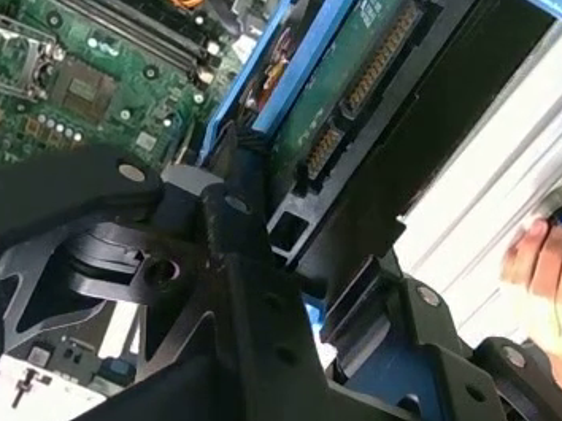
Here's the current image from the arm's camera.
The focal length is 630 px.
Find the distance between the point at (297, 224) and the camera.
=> The point at (297, 224) sits about 13.9 cm away.
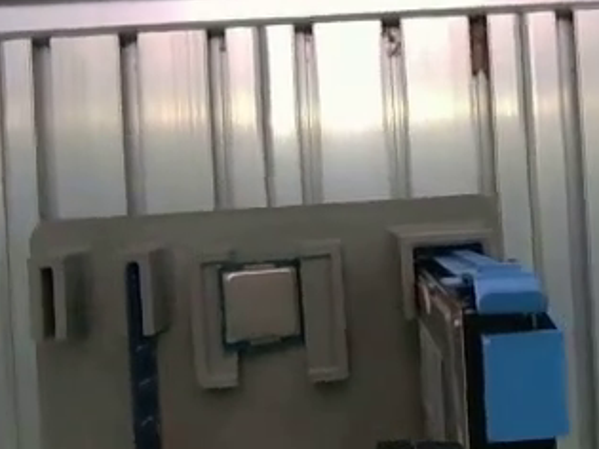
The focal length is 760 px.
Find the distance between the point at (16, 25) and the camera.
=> The point at (16, 25) sits about 35.0 cm away.
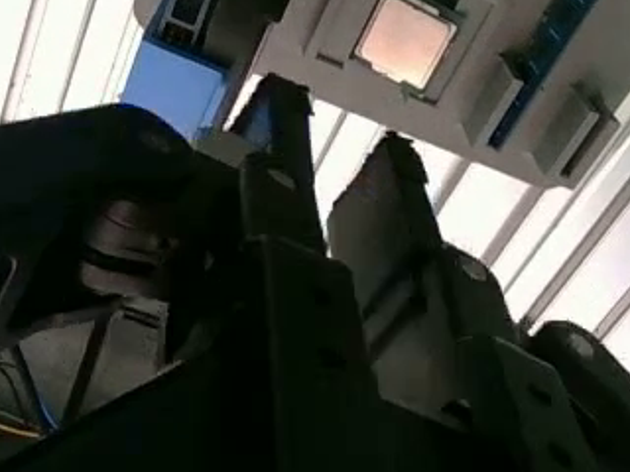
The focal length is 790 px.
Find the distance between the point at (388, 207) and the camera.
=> The point at (388, 207) sits about 13.9 cm away.
